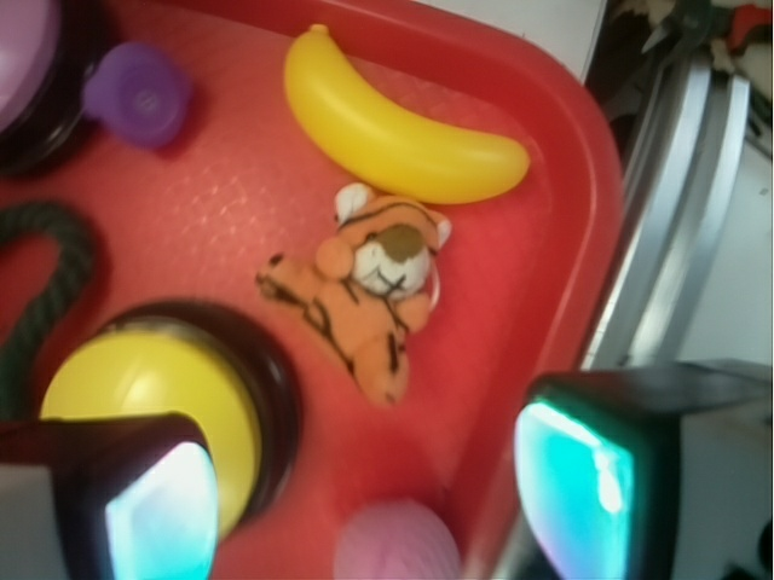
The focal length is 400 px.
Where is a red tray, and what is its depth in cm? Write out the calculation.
Location: (189, 216)
Endpoints: (88, 289), (600, 289)
Apparent size = 600 - 88 = 512 px
Physical size ≈ 18.3 cm
Depth = focal length * physical size / apparent size = 400 * 18.3 / 512 = 14.3 cm
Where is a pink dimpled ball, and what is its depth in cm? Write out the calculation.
Location: (396, 540)
Endpoints: (340, 540), (452, 540)
Apparent size = 452 - 340 = 112 px
Physical size ≈ 3.6 cm
Depth = focal length * physical size / apparent size = 400 * 3.6 / 112 = 12.9 cm
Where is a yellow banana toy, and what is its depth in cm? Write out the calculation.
Location: (420, 157)
Endpoints: (286, 68), (496, 195)
Apparent size = sqrt((496 - 286)^2 + (195 - 68)^2) = 245 px
Physical size ≈ 8.0 cm
Depth = focal length * physical size / apparent size = 400 * 8.0 / 245 = 13.1 cm
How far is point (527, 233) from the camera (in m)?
0.140
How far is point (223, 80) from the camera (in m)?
0.144
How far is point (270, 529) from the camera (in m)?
0.147
